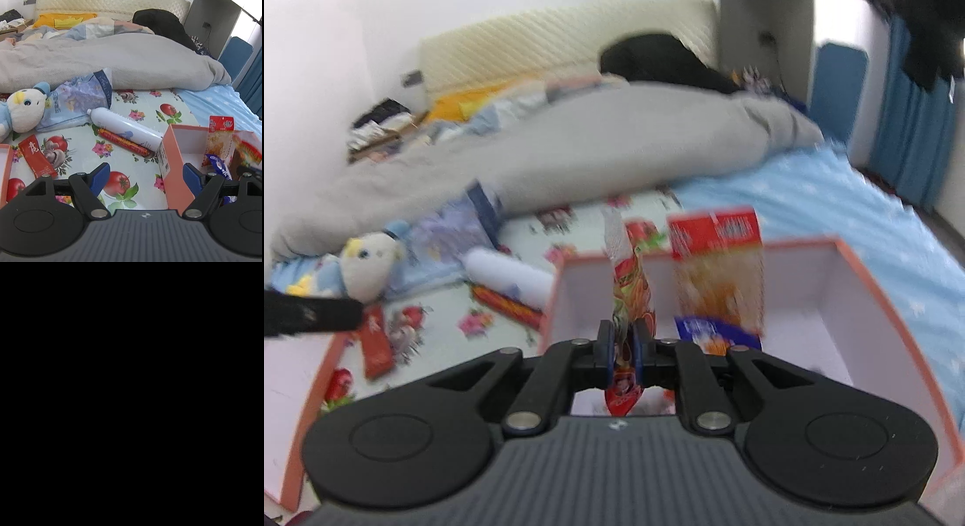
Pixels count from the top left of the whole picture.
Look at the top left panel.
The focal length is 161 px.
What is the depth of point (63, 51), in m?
0.583
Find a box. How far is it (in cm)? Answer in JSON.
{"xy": [176, 182], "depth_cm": 32.3}
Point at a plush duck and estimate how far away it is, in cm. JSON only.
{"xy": [17, 116], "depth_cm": 30.5}
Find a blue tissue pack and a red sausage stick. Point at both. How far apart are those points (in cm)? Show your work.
Blue tissue pack: at (78, 101), depth ~ 43.9 cm
Red sausage stick: at (123, 144), depth ~ 43.1 cm
Gap across the image ~ 18.4 cm
Depth gap = 43.9 - 43.1 = 0.8 cm
Total distance = sqrt(gap across the image**2 + depth gap**2) = sqrt(18.4**2 + 0.8**2) = 18.4 cm
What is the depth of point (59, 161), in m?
0.351
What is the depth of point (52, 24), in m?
1.028
